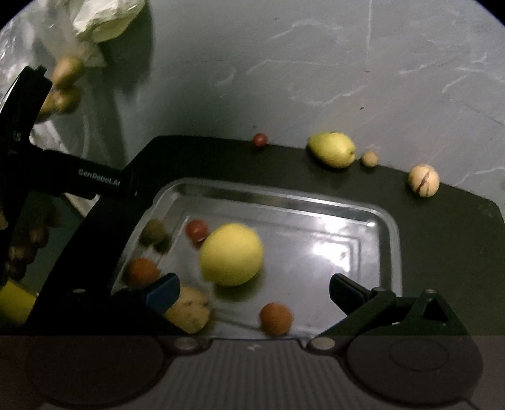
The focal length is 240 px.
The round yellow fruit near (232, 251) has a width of 0.057 meters.
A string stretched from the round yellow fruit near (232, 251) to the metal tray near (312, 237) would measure 0.102 meters.
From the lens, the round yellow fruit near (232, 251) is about 0.197 meters away.
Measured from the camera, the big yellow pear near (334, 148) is 0.283 meters away.
